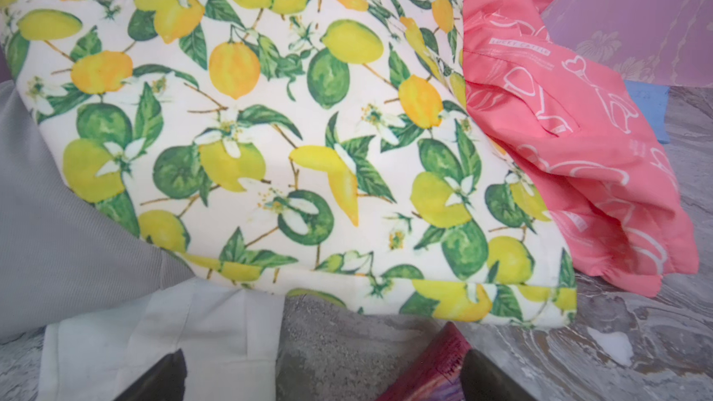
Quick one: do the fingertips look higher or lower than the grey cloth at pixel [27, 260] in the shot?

lower

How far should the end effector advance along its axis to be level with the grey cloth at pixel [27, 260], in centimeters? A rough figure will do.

5 cm

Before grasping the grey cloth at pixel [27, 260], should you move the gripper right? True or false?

false

